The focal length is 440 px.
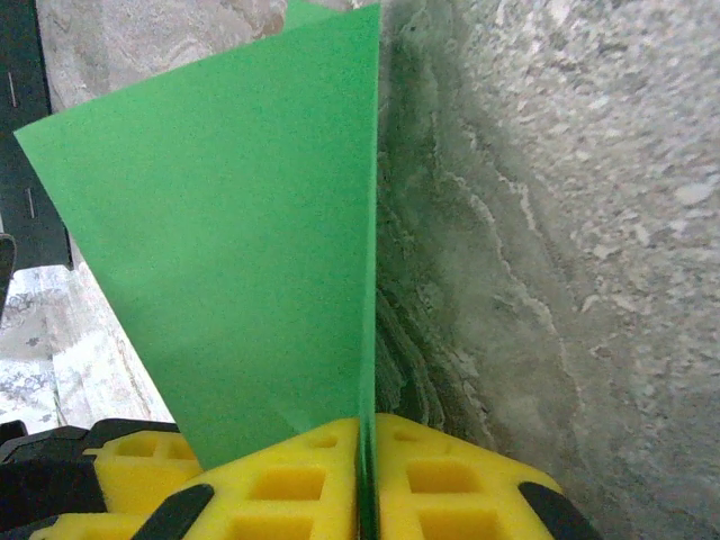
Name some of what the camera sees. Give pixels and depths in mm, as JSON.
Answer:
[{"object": "thin bright green paper sheet", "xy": [248, 258], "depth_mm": 103}, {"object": "grey marbled tabletop", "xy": [540, 225], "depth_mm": 74}]

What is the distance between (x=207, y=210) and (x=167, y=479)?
0.073m

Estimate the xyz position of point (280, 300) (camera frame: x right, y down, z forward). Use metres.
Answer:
(-0.019, 0.007, 0.105)

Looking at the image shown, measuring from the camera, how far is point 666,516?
6.7cm

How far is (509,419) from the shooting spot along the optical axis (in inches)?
3.31

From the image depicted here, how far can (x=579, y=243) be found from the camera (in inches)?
2.73

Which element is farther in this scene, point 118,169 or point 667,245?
point 118,169

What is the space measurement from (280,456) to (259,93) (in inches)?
2.83

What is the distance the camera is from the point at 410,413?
10.3 centimetres

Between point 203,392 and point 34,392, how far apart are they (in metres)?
0.629

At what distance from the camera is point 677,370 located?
0.204 ft

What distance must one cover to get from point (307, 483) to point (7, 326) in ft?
2.100

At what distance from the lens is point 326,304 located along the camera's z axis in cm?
10.4

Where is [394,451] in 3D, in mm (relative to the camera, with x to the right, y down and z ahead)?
(5, 30, 73)

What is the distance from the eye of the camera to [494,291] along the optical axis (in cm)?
8.2

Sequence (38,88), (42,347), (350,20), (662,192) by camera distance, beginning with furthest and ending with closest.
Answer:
(42,347) → (38,88) → (350,20) → (662,192)

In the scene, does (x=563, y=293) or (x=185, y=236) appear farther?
(x=185, y=236)

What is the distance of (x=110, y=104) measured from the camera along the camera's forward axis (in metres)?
0.097
